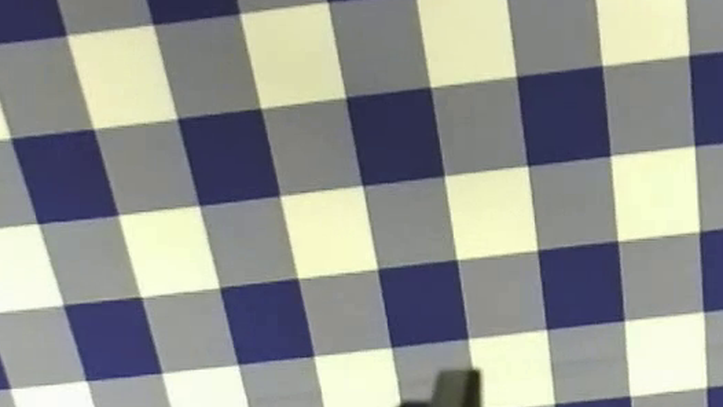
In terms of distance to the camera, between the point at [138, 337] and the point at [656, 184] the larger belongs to the point at [138, 337].
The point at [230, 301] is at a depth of 539 mm.
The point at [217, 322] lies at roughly 544 mm from the camera.
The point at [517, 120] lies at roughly 484 mm from the camera.
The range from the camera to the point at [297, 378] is 546 mm.
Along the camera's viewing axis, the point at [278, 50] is 496 mm out.
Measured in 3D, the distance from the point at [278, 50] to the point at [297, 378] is 171 mm.
